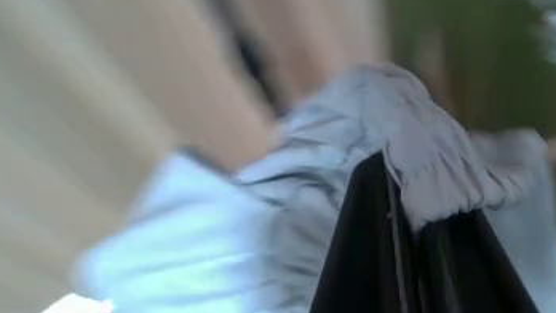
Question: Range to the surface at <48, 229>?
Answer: Approx. 114.0cm

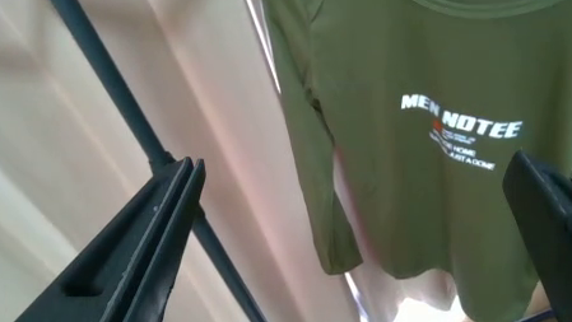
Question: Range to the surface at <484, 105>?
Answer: Approx. 41.3cm

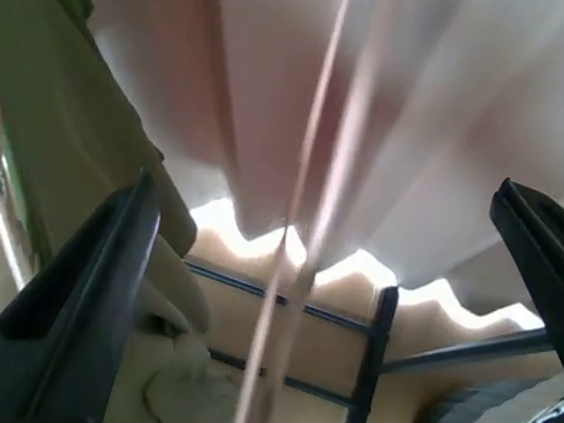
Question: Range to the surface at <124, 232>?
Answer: Approx. 11.3cm

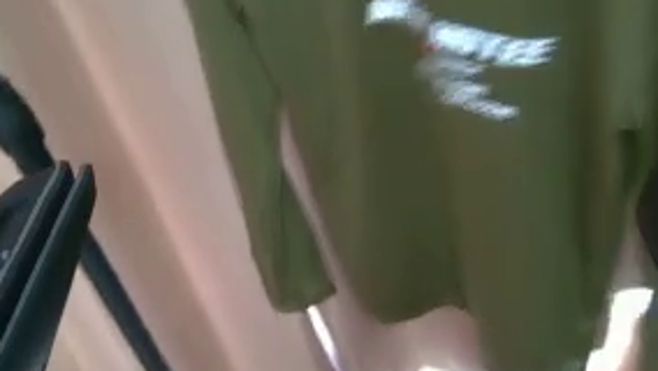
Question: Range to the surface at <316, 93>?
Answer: Approx. 65.1cm

